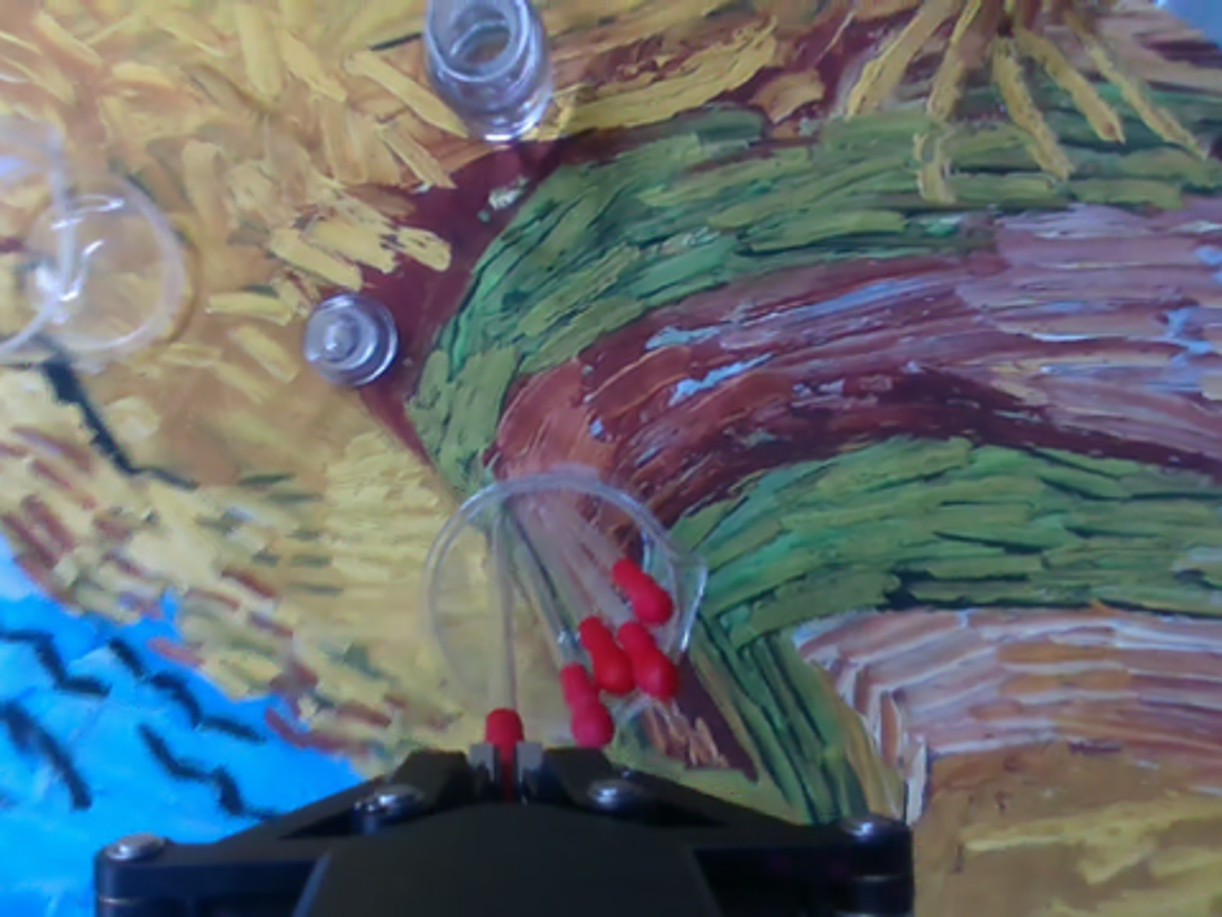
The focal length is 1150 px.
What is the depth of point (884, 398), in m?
0.458
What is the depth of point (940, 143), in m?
0.450
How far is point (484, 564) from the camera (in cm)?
47.8
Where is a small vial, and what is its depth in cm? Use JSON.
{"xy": [507, 87], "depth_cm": 44.0}
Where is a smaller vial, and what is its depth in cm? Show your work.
Location: (350, 340)
Edges: (304, 340), (395, 340)
Size in the image = 395 - 304 = 91 px
Actual size: about 3.9 cm
Distance = focal length * actual size / size in the image = 1150 * 3.9 / 91 = 49.3 cm
